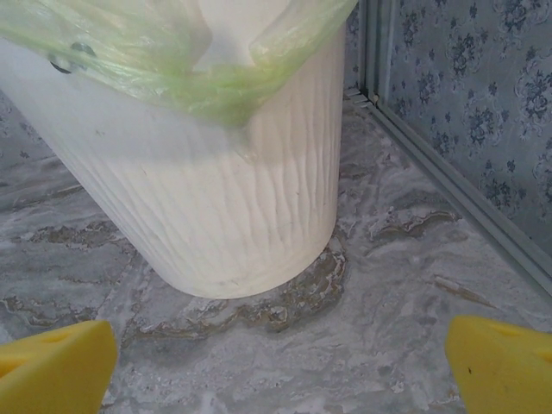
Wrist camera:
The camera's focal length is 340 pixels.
[INFO] the spot at pixel column 274, row 52 camera depth: 0.157 m
[INFO] the spot at pixel column 363, row 359 vs the spot at pixel column 62, row 184 closest: The spot at pixel column 363, row 359
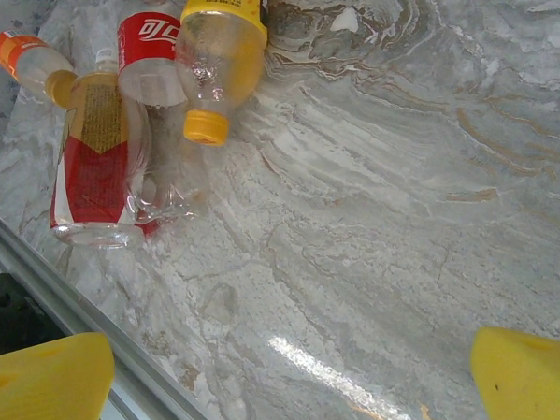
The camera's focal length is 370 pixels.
[INFO] the spot at pixel column 28, row 316 camera depth: 0.404 m
[INFO] the spot at pixel column 344, row 98 vs the spot at pixel column 118, row 342 closest: The spot at pixel column 344, row 98
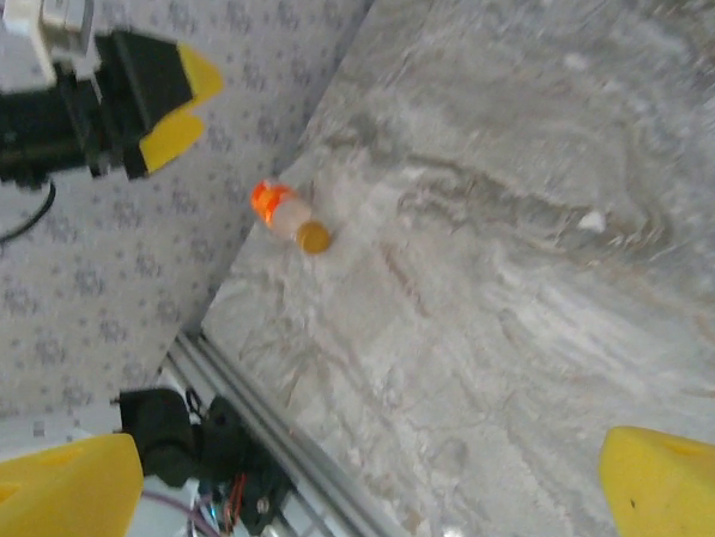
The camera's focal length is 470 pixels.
[INFO] the spot at pixel column 543, row 77 camera depth: 0.466 m
[INFO] the spot at pixel column 363, row 215 vs the spot at pixel column 199, row 72 closest: The spot at pixel column 199, row 72
